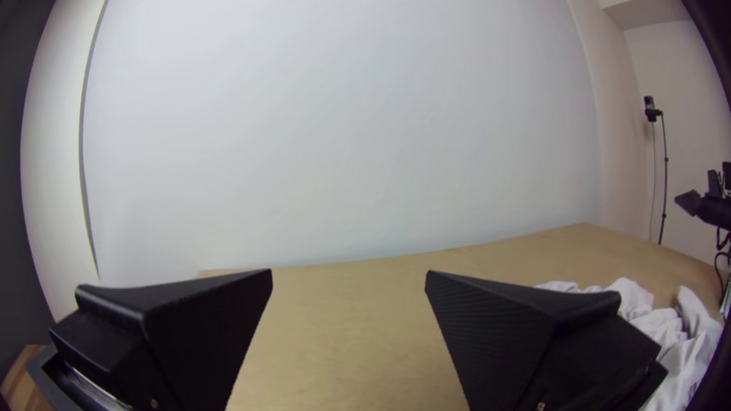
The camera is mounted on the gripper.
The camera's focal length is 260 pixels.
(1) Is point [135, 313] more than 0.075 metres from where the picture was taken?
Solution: no
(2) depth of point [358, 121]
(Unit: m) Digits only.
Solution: 0.549
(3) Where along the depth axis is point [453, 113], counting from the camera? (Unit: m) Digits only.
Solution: 0.581
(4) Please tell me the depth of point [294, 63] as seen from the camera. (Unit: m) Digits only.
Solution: 0.504
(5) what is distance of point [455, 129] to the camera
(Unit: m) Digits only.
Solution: 0.588
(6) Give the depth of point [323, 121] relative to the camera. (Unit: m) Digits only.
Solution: 0.538
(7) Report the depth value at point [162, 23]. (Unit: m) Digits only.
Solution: 0.418
